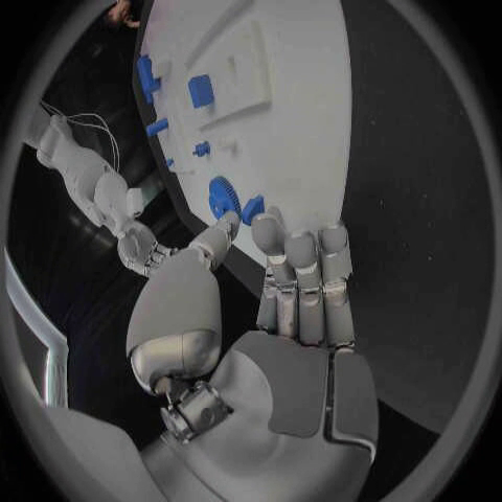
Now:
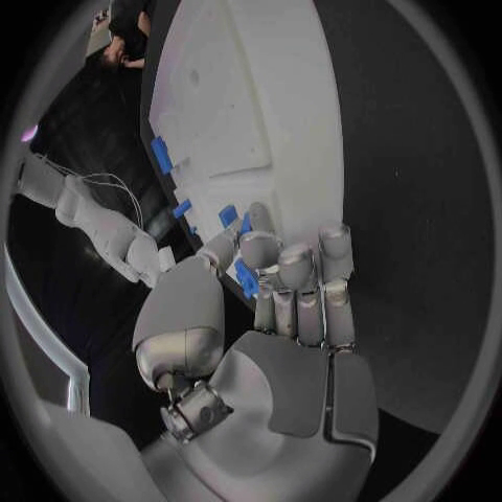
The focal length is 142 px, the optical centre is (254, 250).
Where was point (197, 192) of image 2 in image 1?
[175, 102]
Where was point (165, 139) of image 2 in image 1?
[152, 55]
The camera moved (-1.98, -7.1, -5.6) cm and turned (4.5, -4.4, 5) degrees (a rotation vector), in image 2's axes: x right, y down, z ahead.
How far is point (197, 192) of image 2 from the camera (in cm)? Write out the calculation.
In image 1: (175, 102)
Lens distortion: too large to triangulate
Depth ≈ 22.1 cm
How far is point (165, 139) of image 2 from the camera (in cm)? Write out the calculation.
In image 1: (152, 55)
Lens distortion: too large to triangulate
Depth ≈ 19.1 cm
